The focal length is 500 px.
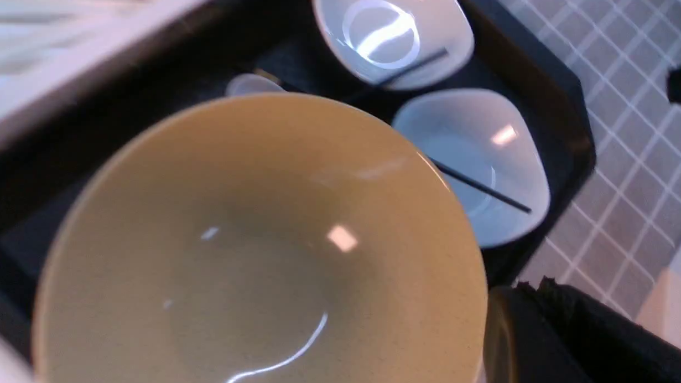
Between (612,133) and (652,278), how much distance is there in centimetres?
13.5

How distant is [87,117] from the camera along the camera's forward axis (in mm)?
320

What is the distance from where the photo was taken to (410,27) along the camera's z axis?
40.8 cm

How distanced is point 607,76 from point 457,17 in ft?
0.598

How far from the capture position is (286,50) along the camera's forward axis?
0.383 meters

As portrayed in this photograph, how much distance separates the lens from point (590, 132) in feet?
1.451

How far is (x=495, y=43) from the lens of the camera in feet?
1.436

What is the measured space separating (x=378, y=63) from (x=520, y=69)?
137 mm

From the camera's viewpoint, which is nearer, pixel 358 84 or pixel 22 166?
pixel 22 166

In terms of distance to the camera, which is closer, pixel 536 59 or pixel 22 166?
pixel 22 166

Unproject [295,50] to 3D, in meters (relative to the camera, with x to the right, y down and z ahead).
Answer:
(-0.035, -0.108, 0.386)

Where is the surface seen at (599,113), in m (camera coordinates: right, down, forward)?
(0.242, -0.073, 0.468)

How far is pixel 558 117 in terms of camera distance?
1.454 feet

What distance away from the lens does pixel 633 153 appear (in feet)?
1.537

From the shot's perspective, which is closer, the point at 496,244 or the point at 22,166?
the point at 22,166

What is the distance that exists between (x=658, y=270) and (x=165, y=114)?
42.9cm

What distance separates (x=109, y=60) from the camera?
11.68 inches

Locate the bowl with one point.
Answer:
(254,242)
